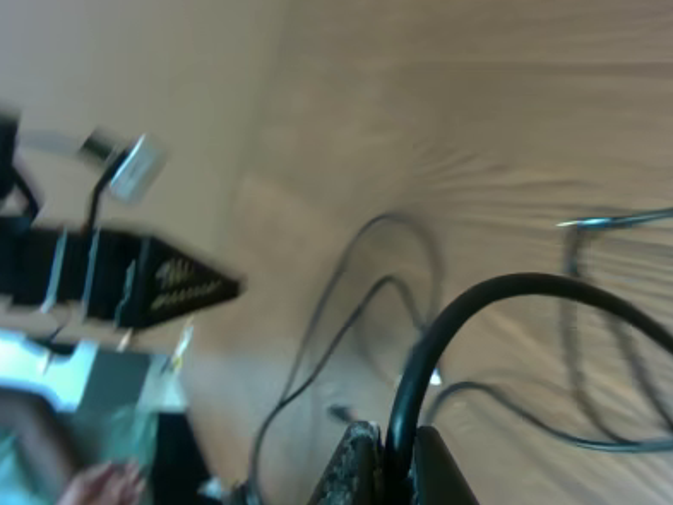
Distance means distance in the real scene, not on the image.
Straight-line distance, the spot at pixel [660, 283] to the spot at pixel [331, 420]: 0.39 metres.
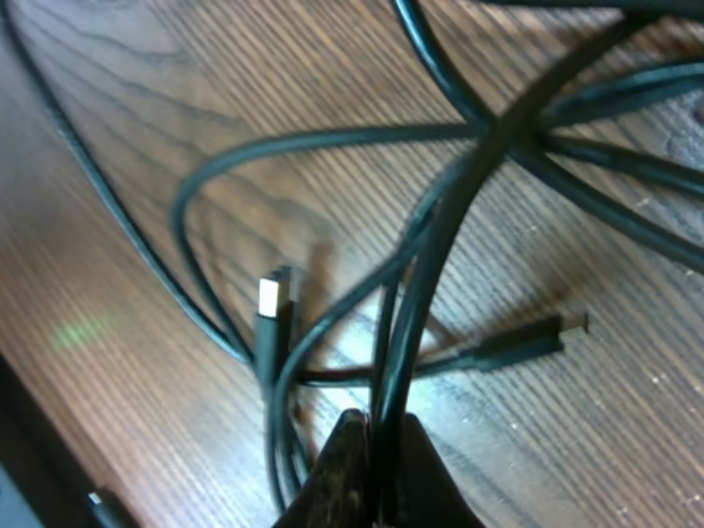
Straight-line distance, the spot at pixel [143, 154] to the spot at pixel [451, 260]: 0.13 metres.
